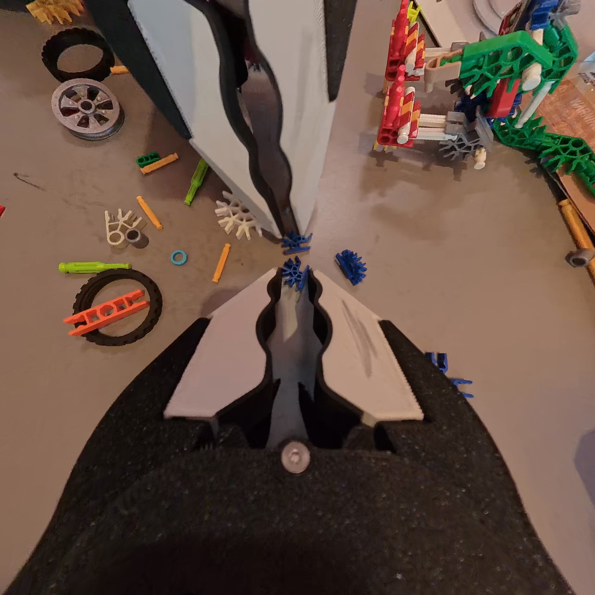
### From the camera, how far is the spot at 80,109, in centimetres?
16.3

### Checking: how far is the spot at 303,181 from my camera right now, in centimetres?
11.9

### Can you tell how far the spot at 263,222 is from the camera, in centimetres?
14.2

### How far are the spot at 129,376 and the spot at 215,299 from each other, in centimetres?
6.2

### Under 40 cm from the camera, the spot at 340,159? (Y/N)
Y.

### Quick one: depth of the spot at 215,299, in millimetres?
151

